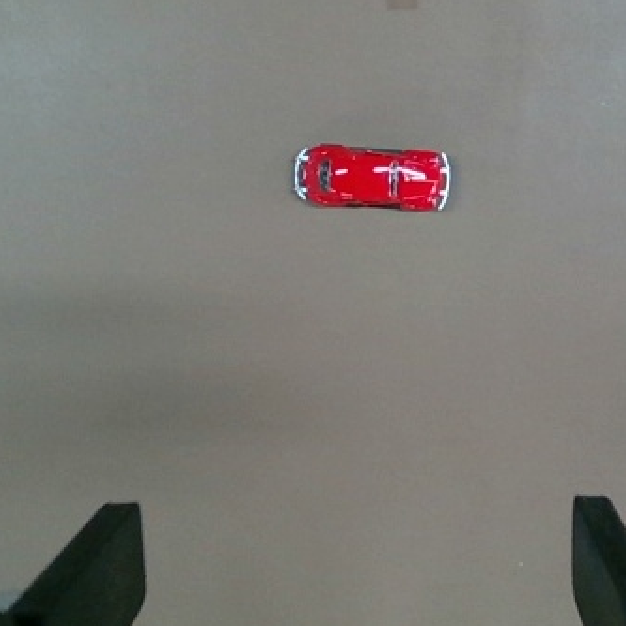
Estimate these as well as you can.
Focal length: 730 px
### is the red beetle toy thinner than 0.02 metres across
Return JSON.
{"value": false}

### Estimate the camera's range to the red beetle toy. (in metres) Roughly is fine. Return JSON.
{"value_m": 0.54}

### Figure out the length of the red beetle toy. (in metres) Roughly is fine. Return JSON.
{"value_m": 0.12}

